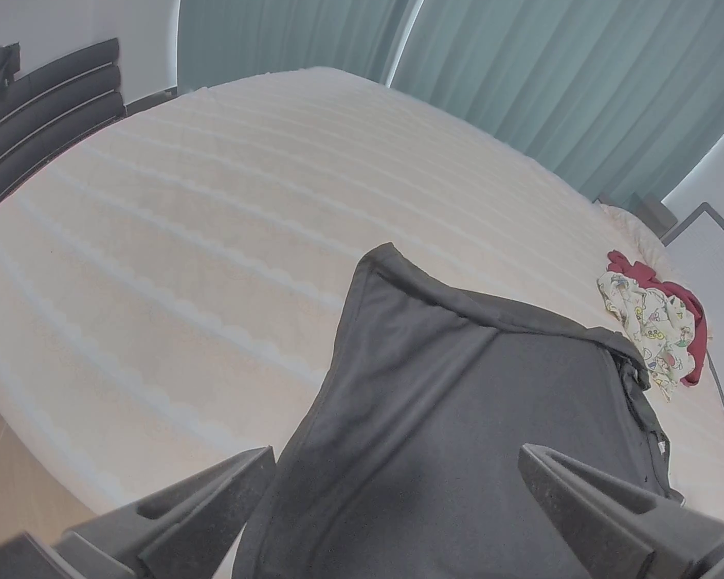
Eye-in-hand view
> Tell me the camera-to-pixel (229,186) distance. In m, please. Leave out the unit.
0.345
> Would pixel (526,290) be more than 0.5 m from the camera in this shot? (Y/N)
N.
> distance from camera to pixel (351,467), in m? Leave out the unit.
0.169
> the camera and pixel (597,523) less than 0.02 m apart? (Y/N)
N.
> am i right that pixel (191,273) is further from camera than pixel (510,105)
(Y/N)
N.
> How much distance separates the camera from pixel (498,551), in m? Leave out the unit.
0.139
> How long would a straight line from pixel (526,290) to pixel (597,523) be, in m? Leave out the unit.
0.395
